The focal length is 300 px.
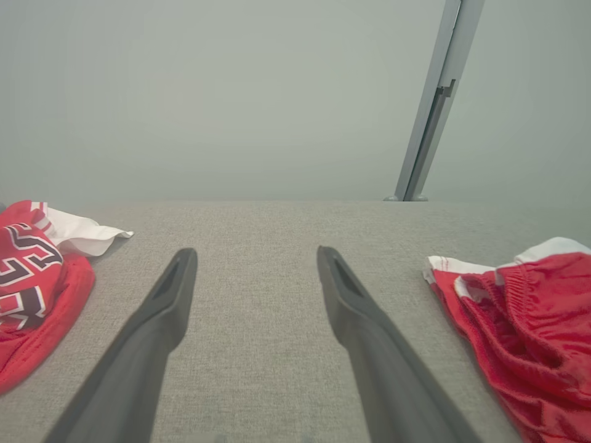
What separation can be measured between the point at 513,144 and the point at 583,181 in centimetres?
24.8

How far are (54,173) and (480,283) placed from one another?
0.79 m

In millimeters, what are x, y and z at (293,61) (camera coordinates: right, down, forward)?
(-5, -304, 589)

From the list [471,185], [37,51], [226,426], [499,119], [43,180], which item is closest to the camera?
[226,426]

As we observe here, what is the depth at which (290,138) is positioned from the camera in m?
0.66

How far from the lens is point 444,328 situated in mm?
241

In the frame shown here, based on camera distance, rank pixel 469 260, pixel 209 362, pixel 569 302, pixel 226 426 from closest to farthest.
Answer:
1. pixel 226 426
2. pixel 209 362
3. pixel 569 302
4. pixel 469 260

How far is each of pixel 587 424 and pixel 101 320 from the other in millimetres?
323

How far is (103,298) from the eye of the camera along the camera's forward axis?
0.24m

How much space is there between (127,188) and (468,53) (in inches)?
30.25

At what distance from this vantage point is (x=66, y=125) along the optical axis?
572mm

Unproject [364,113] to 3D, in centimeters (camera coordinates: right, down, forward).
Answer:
(14.3, -22.6, 66.1)

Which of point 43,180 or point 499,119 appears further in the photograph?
point 499,119

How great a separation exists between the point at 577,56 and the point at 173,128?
0.83m

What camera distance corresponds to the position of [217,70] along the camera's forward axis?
575 mm

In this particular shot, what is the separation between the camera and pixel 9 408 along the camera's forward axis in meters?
0.16

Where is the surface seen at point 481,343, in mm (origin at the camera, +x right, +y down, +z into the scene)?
(127, 84, 216)

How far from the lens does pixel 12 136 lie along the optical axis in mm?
563

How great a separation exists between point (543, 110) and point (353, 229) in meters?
0.63

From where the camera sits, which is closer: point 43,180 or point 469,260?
point 469,260

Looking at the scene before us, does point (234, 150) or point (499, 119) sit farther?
point (499, 119)

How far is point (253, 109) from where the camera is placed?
621 mm

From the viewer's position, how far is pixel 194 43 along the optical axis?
21.48 inches
